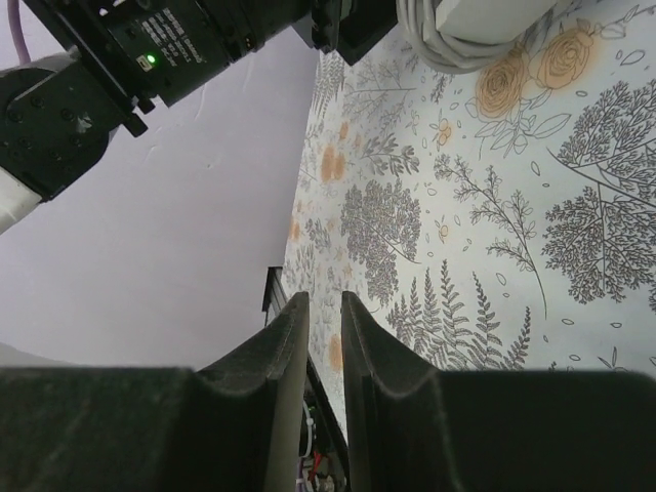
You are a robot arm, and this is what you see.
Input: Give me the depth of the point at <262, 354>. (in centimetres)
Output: 9 centimetres
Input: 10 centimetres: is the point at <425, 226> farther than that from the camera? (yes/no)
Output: Yes
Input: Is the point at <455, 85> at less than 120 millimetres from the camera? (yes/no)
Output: No
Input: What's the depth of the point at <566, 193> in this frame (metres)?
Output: 0.18 metres
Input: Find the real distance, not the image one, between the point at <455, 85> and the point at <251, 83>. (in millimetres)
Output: 385 millimetres
